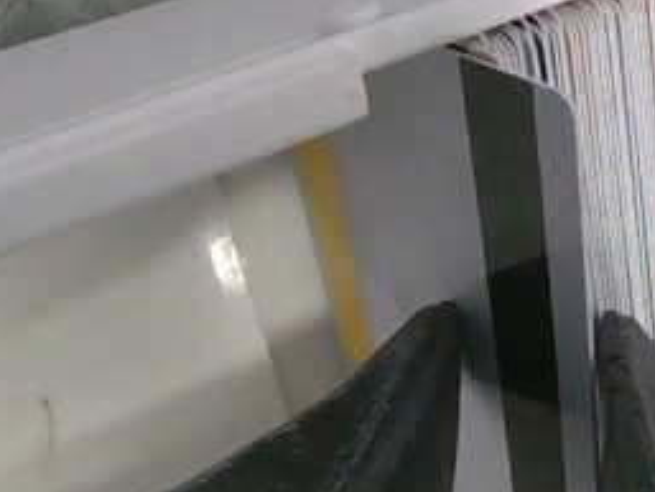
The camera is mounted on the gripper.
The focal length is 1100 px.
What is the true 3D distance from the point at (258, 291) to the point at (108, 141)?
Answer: 8.2 cm
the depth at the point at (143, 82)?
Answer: 11.6 cm
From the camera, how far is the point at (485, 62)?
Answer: 12.5 cm
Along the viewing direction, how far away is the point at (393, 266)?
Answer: 16.2 cm
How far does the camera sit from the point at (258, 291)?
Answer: 18.4 cm
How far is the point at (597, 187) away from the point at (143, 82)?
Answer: 5.6 cm
